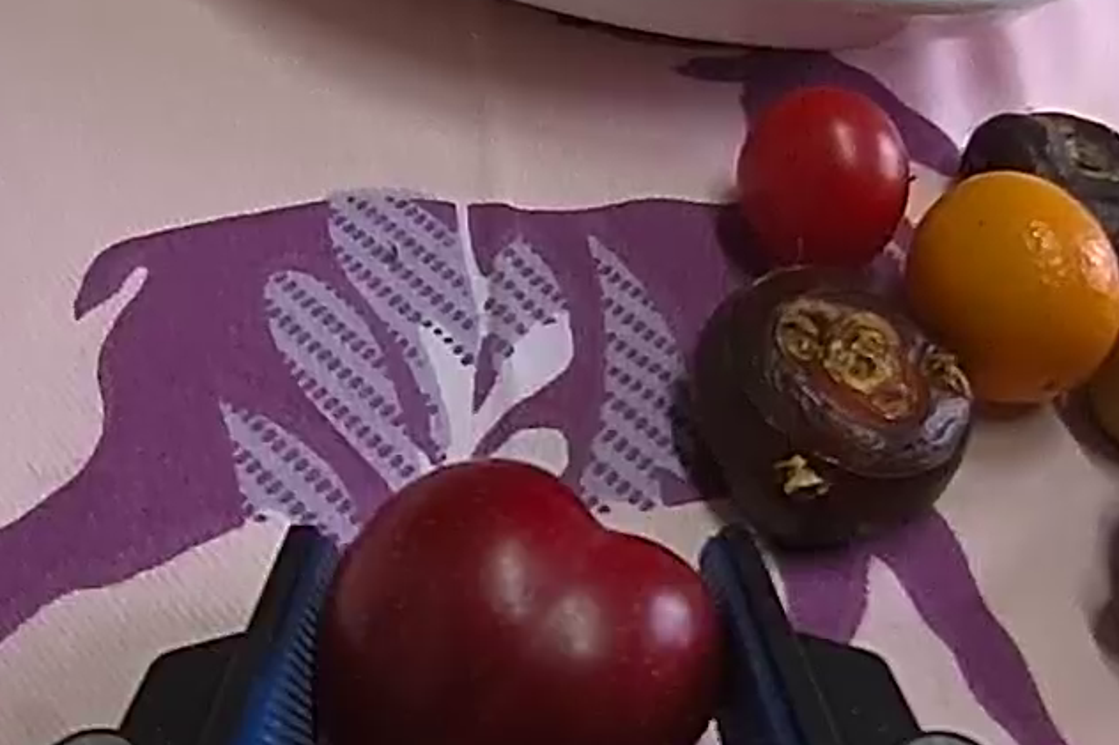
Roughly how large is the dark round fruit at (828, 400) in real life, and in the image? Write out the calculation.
Physical size ≈ 3.9 cm
Opposite edges: (767, 277), (892, 527)
Apparent size = √((892 − 767)² + (527 − 277)²) = 280 px
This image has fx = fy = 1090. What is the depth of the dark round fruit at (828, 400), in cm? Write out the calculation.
Depth = focal length × physical size / apparent size = 1090 × 3.9 / 280 = 15.2 cm
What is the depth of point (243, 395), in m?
0.149
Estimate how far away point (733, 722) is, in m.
0.102
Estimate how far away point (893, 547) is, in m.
0.148
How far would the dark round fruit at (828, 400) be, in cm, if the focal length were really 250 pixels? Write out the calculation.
Depth = focal length × physical size / apparent size = 250 × 3.9 / 280 = 3.5 cm
